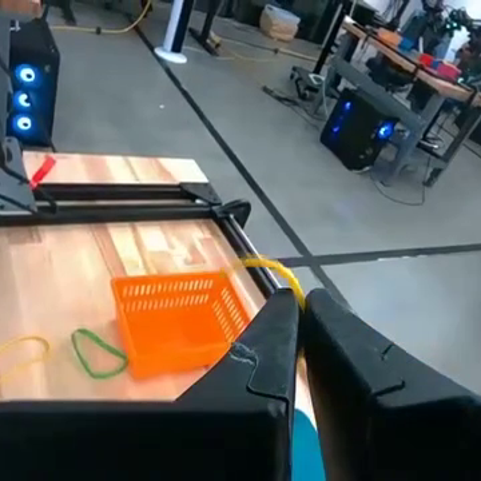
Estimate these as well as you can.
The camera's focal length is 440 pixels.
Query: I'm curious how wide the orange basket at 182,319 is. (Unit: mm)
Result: 153 mm
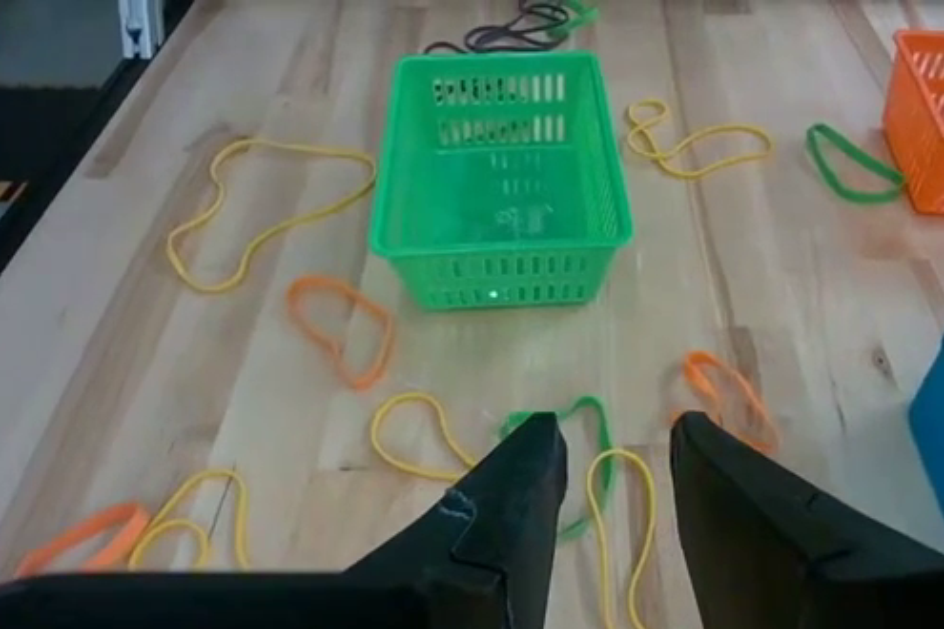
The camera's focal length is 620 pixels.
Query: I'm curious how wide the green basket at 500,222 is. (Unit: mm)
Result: 112 mm
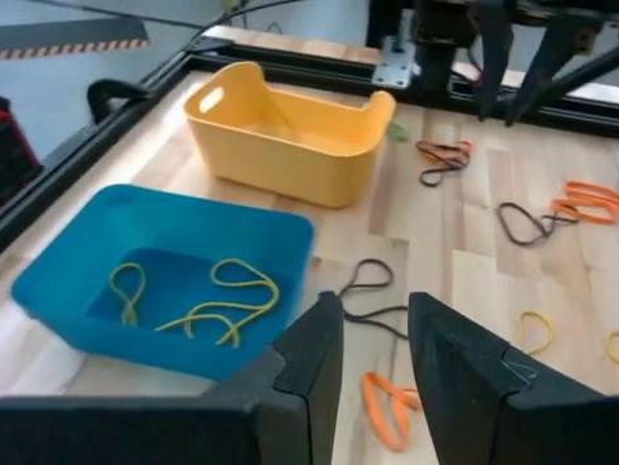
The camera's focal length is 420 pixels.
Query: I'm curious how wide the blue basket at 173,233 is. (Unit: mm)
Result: 134 mm
